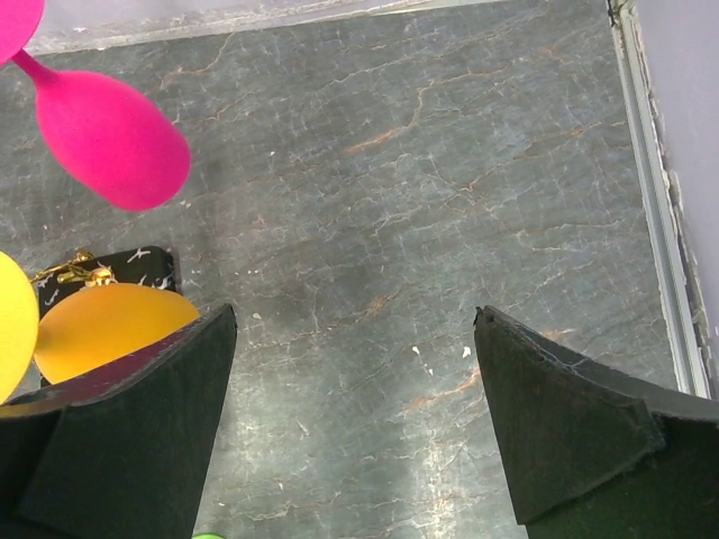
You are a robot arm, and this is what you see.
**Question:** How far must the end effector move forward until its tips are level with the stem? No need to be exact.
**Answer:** About 17 cm.

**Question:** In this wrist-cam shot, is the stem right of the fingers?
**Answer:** No.

